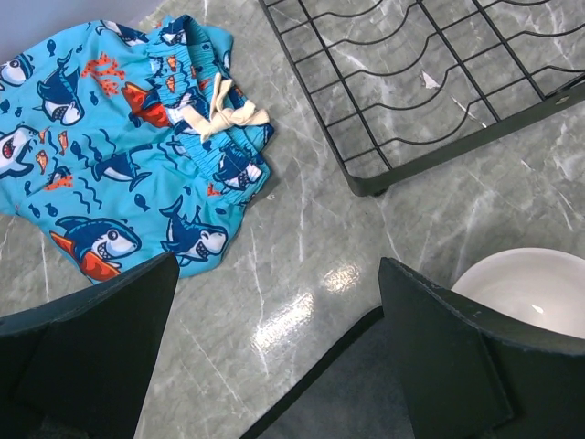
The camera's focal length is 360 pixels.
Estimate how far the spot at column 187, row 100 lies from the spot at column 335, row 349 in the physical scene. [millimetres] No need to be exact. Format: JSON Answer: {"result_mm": 263}
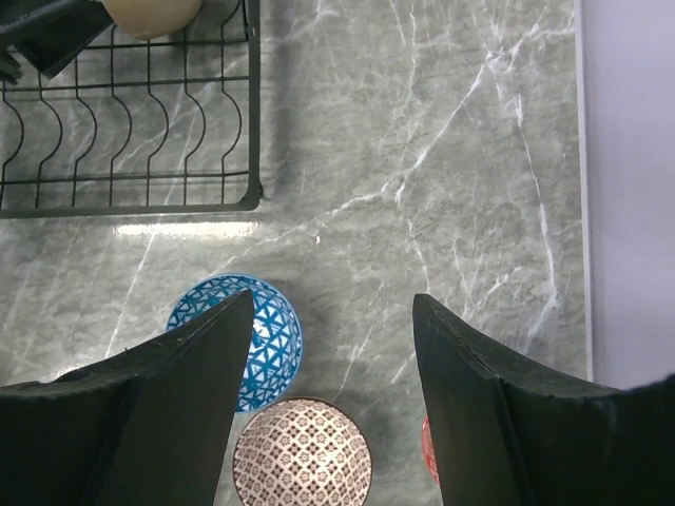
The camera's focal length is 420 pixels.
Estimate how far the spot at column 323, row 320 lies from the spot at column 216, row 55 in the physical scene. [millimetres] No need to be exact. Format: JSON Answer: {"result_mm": 284}
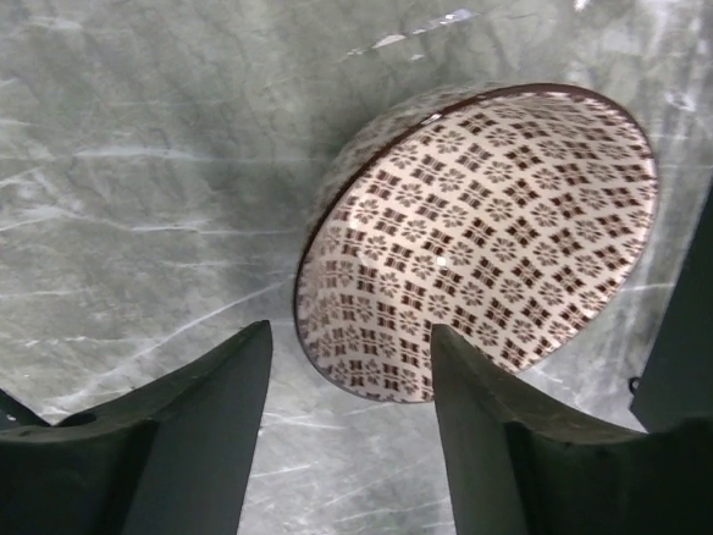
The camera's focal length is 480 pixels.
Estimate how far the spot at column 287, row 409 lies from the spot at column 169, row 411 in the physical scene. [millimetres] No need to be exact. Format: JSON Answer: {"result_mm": 186}
